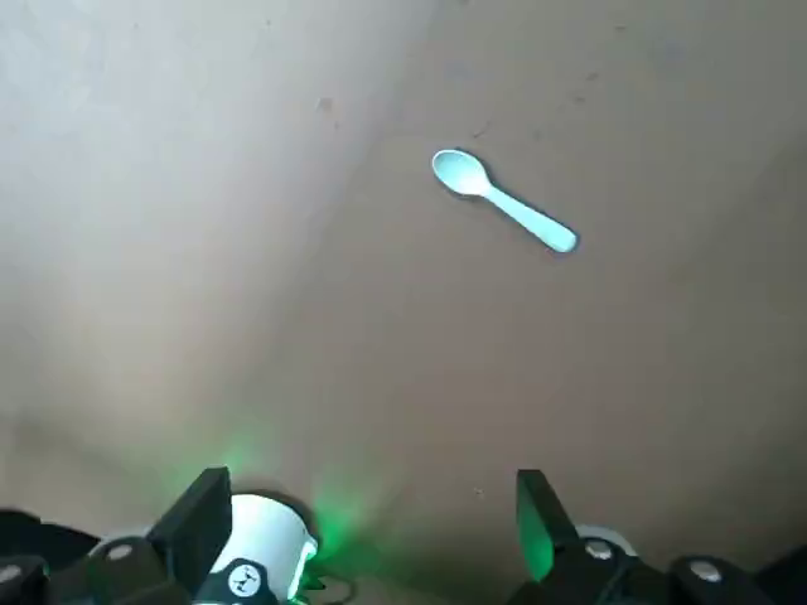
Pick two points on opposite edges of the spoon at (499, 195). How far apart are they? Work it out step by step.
True span ≈ 15.8 cm
Edges: (434, 156), (576, 241)
Span in the image = √((576 − 434)² + (241 − 156)²) = 165 px
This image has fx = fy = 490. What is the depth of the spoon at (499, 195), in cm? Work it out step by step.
Depth = focal length × true span ÷ span in the image = 490 × 15.8 ÷ 165 = 46.9 cm
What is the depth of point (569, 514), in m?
0.667
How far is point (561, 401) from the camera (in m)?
0.568
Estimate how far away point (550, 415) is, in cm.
58.0
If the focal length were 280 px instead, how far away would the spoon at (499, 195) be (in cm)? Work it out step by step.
Depth = focal length × true span ÷ span in the image = 280 × 15.8 ÷ 165 = 26.8 cm
